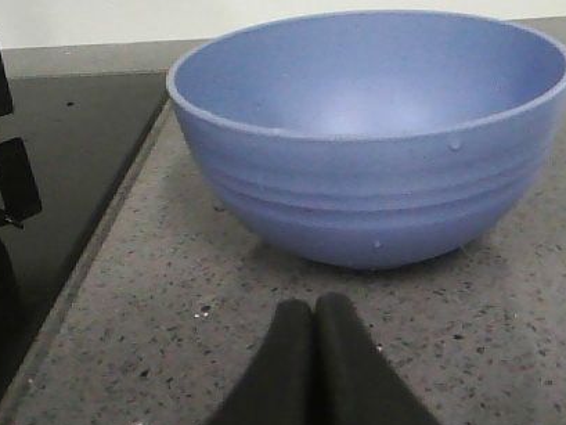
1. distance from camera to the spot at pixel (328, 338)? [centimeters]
Around 9.7 cm.
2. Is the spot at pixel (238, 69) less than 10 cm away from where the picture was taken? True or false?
False.
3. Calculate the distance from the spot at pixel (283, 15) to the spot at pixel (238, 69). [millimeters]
Around 290 mm.
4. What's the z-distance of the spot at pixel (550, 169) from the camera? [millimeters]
Around 318 mm.
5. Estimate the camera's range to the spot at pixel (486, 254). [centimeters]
Around 26.4 cm.
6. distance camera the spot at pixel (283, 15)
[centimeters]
Around 56.7 cm.
